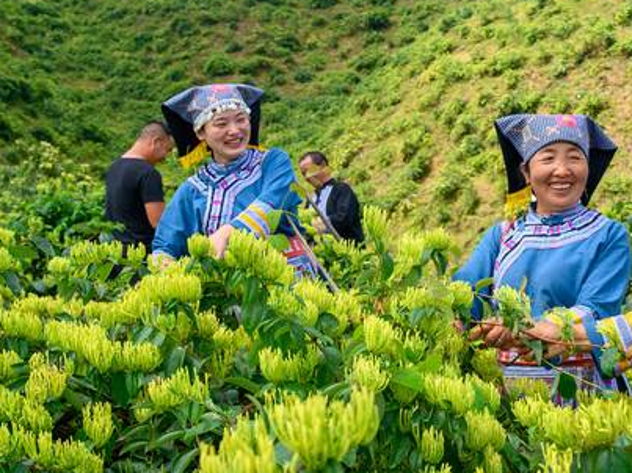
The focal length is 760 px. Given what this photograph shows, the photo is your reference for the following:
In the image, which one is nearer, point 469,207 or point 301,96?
point 469,207

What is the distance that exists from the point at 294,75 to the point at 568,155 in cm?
2492

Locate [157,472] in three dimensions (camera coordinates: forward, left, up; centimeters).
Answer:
(141, 28, -42)

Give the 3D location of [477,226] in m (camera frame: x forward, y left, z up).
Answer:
(11.37, -2.47, 0.15)

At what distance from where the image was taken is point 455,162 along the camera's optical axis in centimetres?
1353

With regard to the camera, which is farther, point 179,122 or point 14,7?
point 14,7

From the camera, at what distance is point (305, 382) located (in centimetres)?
134

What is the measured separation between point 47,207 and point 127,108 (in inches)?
740

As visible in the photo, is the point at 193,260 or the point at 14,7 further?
the point at 14,7

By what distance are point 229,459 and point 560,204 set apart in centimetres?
215

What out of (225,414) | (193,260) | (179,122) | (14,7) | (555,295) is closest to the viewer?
(225,414)

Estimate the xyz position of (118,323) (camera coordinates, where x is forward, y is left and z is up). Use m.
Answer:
(1.71, 0.42, -0.19)

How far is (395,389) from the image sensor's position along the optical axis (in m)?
1.18

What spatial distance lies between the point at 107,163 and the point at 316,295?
62.9 feet

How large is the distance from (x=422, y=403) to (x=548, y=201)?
158 centimetres

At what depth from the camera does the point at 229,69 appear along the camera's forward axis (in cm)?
2735

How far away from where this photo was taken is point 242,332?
1762mm

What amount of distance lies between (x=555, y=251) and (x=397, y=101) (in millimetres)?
16009

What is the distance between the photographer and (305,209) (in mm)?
4205

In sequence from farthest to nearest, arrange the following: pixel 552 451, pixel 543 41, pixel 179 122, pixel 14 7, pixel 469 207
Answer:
pixel 14 7
pixel 543 41
pixel 469 207
pixel 179 122
pixel 552 451

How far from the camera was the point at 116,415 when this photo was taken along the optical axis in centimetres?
161

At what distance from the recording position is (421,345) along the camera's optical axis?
1.39 meters

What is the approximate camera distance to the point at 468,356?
1916 millimetres
